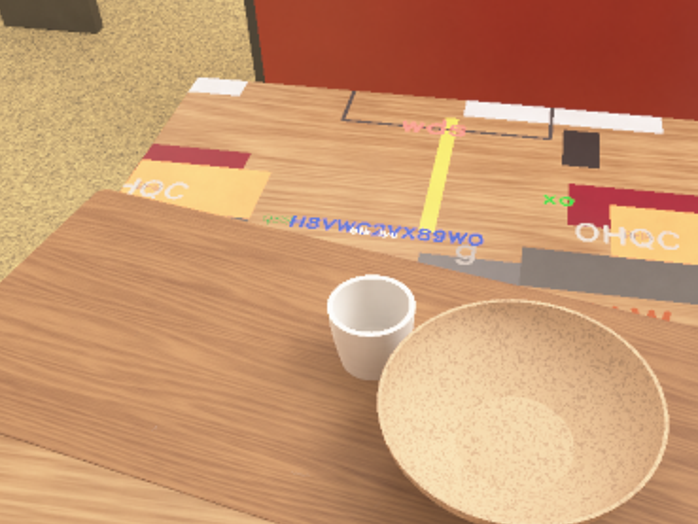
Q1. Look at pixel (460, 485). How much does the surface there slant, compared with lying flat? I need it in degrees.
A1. 29°

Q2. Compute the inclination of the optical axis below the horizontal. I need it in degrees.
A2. 41°

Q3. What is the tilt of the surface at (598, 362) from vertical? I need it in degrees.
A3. 44°

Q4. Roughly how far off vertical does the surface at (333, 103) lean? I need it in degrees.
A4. 90°

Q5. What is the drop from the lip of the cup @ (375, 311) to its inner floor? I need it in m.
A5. 0.04m

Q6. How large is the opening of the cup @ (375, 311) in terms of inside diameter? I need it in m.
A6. 0.04m

